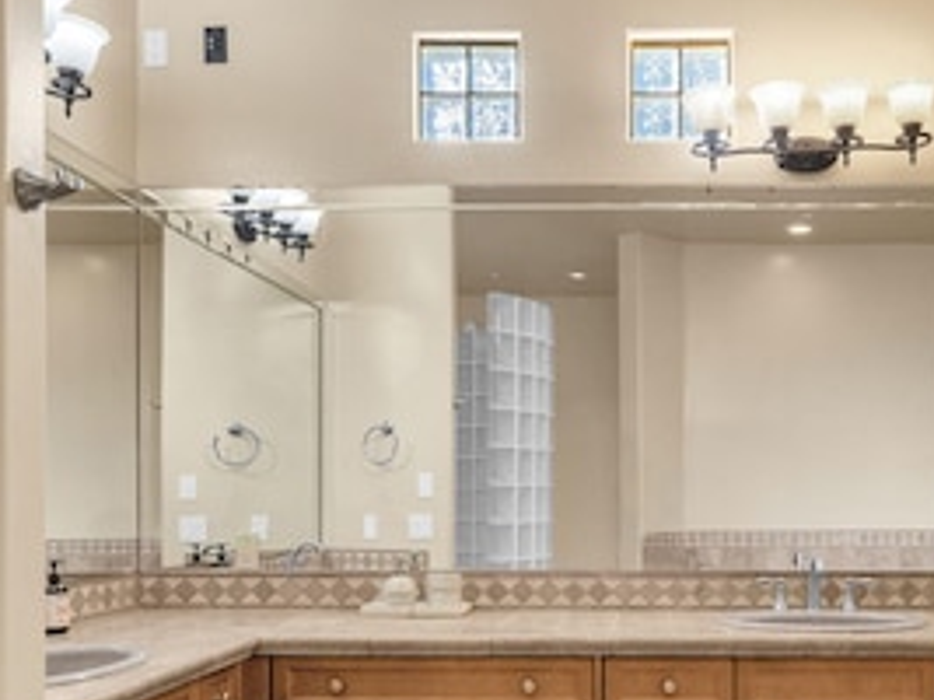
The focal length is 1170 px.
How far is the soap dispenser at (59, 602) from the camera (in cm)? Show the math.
Opposite edges: (57, 560), (57, 635)
Physical size: about 17.9 cm
Apparent size = 635 - 560 = 75 px
Distance = focal length * physical size / apparent size = 1170 * 17.9 / 75 = 279.2 cm
